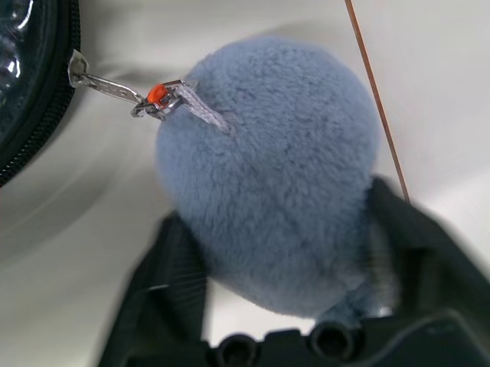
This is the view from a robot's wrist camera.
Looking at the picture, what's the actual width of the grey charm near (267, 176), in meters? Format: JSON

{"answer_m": 0.057}

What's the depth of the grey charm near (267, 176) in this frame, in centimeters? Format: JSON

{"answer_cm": 7.9}

